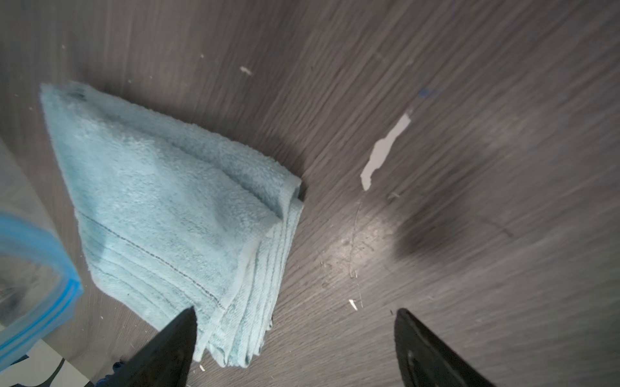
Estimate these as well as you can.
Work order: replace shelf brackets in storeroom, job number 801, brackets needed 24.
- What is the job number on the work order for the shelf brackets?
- The job number is 801.
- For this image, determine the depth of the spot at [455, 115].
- 8.1 cm
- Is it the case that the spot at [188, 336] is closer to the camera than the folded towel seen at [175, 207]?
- yes
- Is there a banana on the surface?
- No, there isn't.
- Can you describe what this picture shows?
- A light blue cloth lies on a dark wood-grain surface with pale worn marks, with a clear plastic item with a bright blue strip at the left edge and two dark gripper fingers at the bottom.
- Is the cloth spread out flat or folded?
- Folded.
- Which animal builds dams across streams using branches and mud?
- The beaver.
